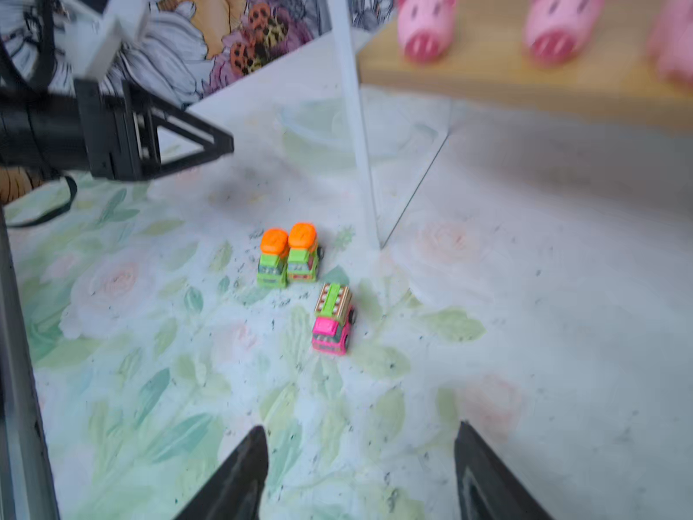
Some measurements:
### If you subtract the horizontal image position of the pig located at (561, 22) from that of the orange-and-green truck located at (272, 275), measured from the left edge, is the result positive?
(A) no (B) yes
A

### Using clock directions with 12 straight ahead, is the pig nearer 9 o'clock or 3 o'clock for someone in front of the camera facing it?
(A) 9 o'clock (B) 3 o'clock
A

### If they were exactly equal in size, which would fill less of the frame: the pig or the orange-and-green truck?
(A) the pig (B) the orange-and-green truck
B

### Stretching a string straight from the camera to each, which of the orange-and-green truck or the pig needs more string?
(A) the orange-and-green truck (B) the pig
A

